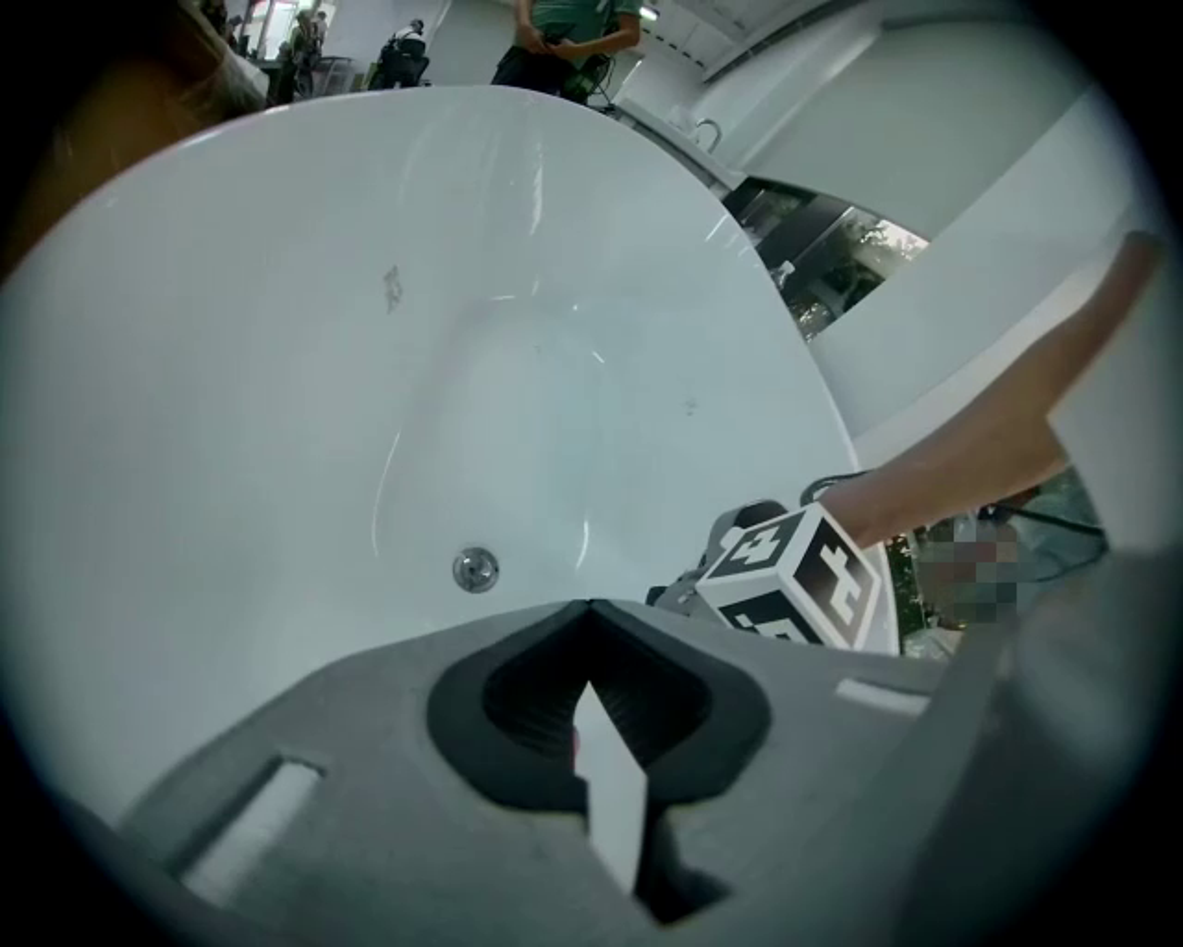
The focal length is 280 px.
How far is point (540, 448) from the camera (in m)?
0.524
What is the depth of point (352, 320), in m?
0.249
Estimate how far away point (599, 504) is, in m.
0.506
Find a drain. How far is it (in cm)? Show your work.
Pixel: (477, 570)
Opposite edges: (451, 570), (498, 570)
Apparent size = 498 - 451 = 47 px
Actual size ~ 7.0 cm
Depth = focal length * actual size / apparent size = 280 * 7.0 / 47 = 41.7 cm
